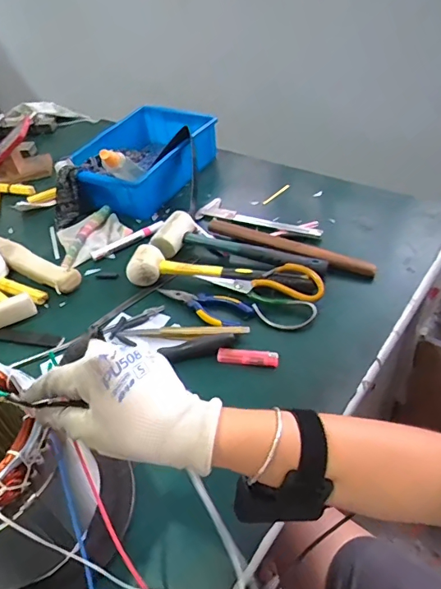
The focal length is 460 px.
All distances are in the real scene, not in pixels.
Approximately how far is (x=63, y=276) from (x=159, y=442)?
47.8 cm

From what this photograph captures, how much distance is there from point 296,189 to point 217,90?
867 mm

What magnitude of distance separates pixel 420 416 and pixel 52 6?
2055 millimetres

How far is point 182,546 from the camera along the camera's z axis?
0.45 metres

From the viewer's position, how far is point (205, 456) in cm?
30.7

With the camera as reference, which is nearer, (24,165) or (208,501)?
(208,501)

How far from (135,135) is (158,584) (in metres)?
0.90

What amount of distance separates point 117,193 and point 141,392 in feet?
2.04

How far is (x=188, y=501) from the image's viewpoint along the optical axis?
0.47m

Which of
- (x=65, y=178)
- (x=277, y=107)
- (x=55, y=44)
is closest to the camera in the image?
(x=65, y=178)

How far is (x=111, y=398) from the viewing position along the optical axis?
0.31 metres

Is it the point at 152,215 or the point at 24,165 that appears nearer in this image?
the point at 152,215

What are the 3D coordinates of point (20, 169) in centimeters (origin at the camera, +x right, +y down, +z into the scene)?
(-45.3, -28.4, 103.7)

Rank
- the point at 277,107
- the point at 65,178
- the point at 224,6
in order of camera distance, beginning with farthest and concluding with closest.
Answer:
1. the point at 277,107
2. the point at 224,6
3. the point at 65,178

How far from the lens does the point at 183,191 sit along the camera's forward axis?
93.7cm

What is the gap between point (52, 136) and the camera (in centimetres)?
125.8

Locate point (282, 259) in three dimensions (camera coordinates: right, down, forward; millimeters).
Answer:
(96, -54, 715)

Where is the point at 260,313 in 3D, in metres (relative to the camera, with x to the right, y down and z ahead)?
(0.057, 0.027, 0.654)

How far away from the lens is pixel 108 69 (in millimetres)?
1909

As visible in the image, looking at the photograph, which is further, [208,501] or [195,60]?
[195,60]

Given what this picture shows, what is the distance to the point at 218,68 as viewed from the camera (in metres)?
1.53

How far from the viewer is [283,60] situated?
135.0cm

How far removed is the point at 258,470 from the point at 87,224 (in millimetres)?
634
